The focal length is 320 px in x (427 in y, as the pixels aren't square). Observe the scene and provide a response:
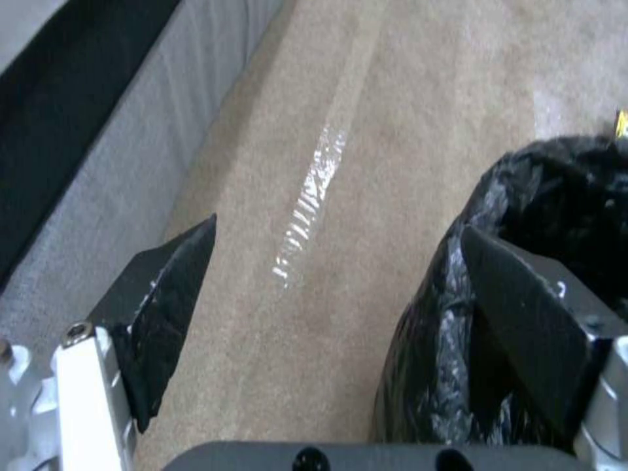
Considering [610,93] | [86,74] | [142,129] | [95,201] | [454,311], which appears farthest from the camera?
[610,93]

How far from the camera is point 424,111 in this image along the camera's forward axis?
56.5 centimetres

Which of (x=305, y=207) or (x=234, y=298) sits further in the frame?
(x=305, y=207)

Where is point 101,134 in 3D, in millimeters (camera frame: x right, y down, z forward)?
(-186, -66, 276)

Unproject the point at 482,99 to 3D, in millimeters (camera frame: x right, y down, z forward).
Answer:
(306, -187, 584)

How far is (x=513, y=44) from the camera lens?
2.099ft

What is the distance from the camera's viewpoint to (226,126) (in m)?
0.521

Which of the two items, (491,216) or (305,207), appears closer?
(491,216)

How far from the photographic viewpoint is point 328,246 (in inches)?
18.19

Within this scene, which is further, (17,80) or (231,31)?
(231,31)

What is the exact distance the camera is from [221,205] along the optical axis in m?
0.472

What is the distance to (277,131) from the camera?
526mm

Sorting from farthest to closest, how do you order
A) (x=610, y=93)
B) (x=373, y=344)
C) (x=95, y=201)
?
(x=610, y=93) > (x=373, y=344) > (x=95, y=201)

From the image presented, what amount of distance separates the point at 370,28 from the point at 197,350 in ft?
1.762

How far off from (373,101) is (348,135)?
7.6cm

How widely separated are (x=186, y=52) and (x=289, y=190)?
194mm

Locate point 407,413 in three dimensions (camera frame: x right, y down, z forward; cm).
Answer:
(4.3, 6.2, 14.9)

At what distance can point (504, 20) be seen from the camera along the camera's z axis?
0.663m

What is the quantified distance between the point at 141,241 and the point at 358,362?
291 millimetres

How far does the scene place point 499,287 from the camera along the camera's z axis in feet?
0.366

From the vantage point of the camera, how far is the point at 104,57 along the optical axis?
0.842ft

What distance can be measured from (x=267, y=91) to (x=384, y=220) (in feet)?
0.861

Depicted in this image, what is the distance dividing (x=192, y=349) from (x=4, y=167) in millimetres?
248
